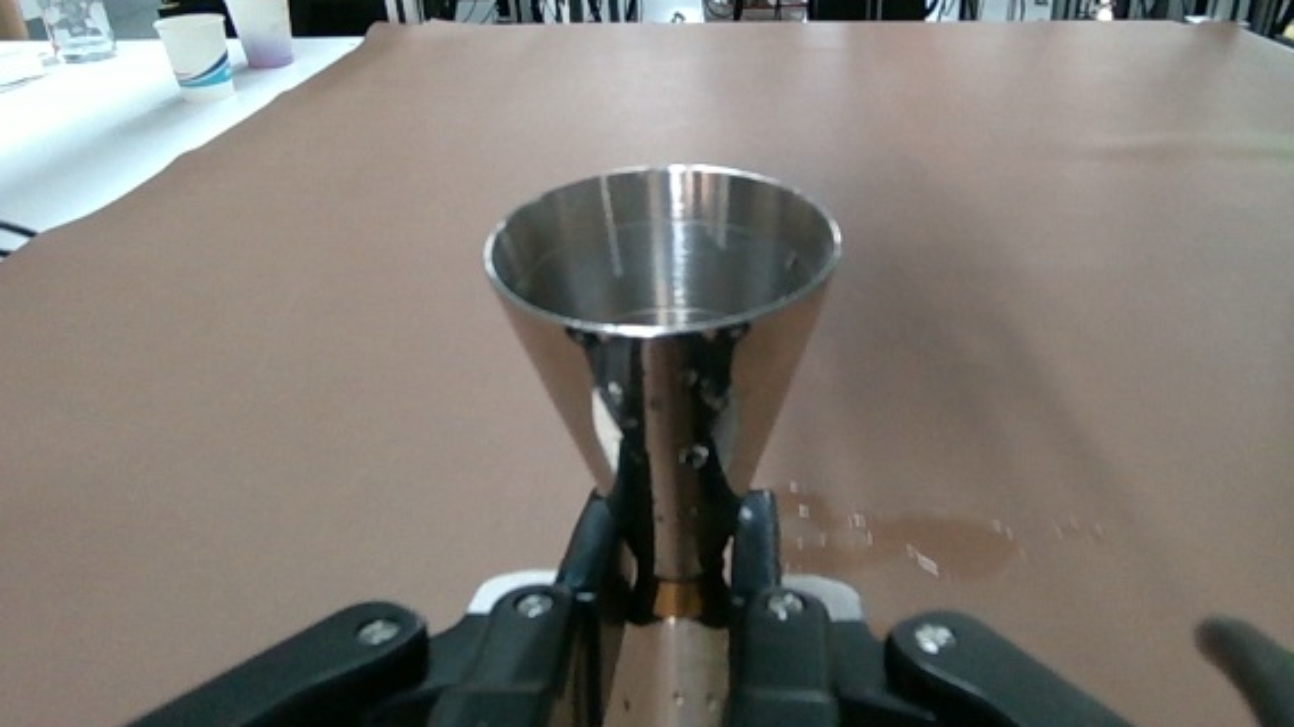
measured depth of the silver jigger: 14.2cm
measured depth of the cup seen at <194, 39>: 94.7cm
the cup seen at <194, 39> to the silver jigger seen at <661, 290> straight line: 101.4cm
the cup seen at <194, 39> end-to-end length: 8.9cm
